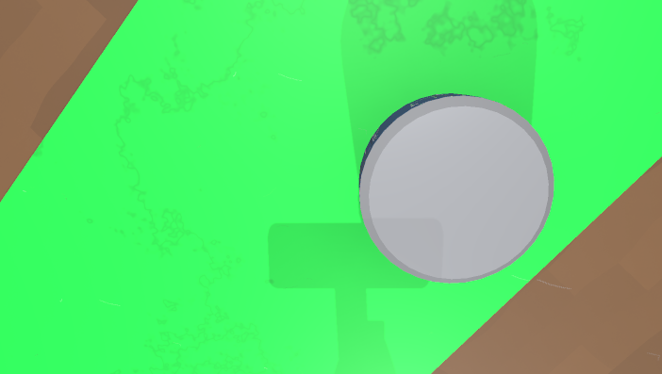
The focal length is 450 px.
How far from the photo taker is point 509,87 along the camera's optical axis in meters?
0.215

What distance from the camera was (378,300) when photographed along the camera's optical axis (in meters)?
0.245

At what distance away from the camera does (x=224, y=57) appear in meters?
0.219

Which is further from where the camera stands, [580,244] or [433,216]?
[580,244]

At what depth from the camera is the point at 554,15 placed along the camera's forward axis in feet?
0.678

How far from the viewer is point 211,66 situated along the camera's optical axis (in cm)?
22.1

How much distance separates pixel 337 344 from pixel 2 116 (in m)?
0.208

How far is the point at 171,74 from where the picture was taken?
0.731 ft

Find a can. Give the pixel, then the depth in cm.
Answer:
[455,187], 19.2 cm

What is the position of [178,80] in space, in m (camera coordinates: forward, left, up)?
(0.223, 0.073, 0.051)

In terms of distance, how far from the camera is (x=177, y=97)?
225 mm

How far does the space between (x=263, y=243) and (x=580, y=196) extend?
165 millimetres

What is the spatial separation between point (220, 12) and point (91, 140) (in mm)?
91

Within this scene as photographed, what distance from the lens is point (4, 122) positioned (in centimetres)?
23.3

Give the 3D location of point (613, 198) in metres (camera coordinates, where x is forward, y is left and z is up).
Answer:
(0.225, -0.143, -0.006)

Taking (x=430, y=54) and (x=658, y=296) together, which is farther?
(x=658, y=296)

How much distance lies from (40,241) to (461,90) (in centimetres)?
23.2
